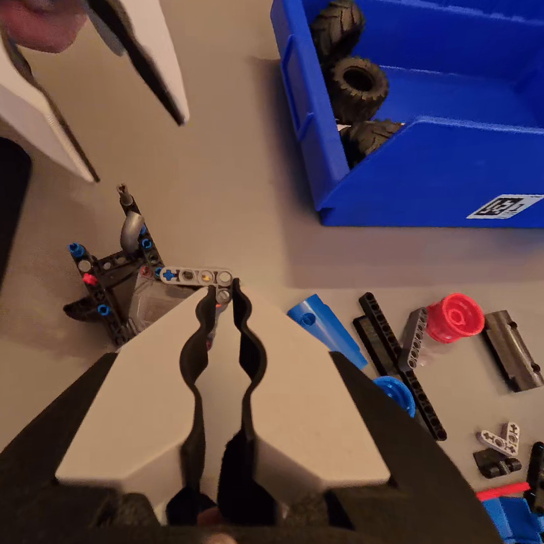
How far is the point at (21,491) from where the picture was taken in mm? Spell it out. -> fifty millimetres
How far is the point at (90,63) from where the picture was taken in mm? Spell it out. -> two hundred seventy-nine millimetres
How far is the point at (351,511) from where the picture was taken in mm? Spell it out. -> fifty-six millimetres
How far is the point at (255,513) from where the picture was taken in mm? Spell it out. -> one hundred sixty millimetres
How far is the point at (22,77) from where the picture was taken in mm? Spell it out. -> one hundred six millimetres
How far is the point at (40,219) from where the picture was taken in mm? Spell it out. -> two hundred six millimetres
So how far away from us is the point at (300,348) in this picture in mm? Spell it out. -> ninety-six millimetres
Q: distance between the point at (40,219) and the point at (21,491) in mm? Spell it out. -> two hundred one millimetres
